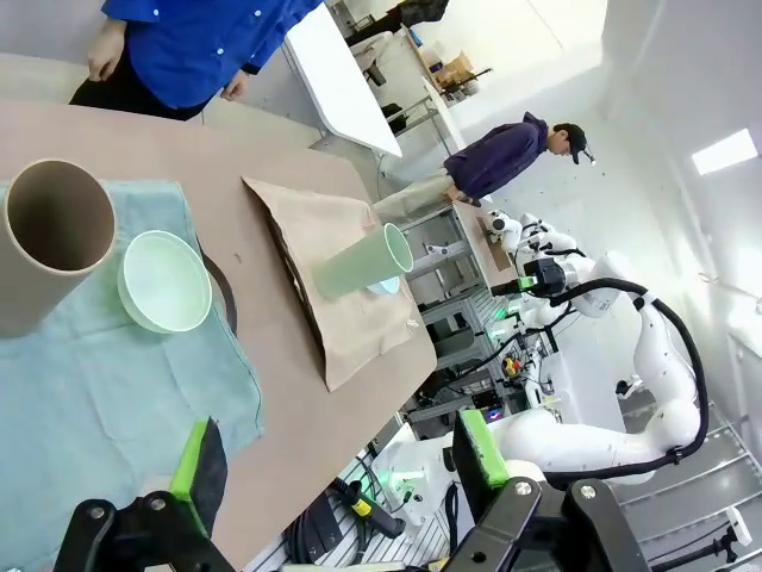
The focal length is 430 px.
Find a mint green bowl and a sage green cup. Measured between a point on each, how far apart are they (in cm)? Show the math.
Mint green bowl: at (164, 286), depth ~ 44.6 cm
Sage green cup: at (379, 256), depth ~ 69.3 cm
Gap across the image ~ 24.9 cm
Depth gap = 69.3 - 44.6 = 24.7 cm
Straight-line distance = sqrt(gap across the image**2 + depth gap**2) = sqrt(24.9**2 + 24.7**2) = 35.1 cm
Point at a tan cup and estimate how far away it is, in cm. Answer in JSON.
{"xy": [56, 217], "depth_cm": 26.2}
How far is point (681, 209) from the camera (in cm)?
302.9
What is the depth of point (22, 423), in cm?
27.3
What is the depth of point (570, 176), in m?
4.18
